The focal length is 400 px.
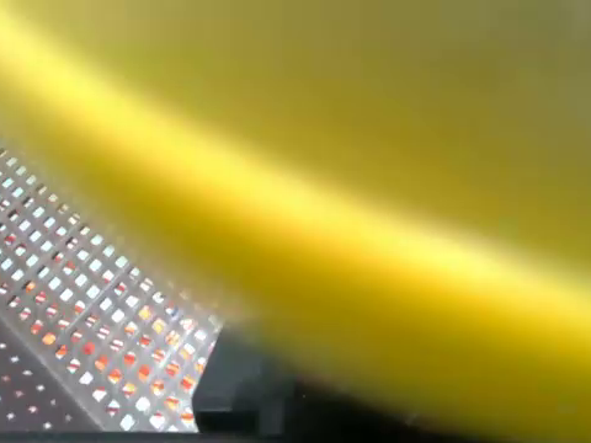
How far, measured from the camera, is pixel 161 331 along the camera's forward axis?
0.208 meters

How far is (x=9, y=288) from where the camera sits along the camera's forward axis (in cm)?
22.5

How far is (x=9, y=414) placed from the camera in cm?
19.3

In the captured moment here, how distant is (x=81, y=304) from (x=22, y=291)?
0.112 feet

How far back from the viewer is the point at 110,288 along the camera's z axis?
0.218 meters

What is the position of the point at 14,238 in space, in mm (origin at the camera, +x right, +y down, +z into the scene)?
(-153, 9, 235)

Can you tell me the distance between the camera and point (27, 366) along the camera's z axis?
207 mm

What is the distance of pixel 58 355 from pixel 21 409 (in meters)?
0.027

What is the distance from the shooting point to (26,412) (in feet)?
0.631

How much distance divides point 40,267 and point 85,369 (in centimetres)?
6.2

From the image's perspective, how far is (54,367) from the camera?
209mm

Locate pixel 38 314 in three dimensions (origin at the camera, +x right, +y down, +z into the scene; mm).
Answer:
(-131, 48, 219)

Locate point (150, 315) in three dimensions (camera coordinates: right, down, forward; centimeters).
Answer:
(-7.2, 4.8, 21.1)

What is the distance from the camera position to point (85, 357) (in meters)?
0.209

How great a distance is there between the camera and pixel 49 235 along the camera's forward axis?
23.5 cm
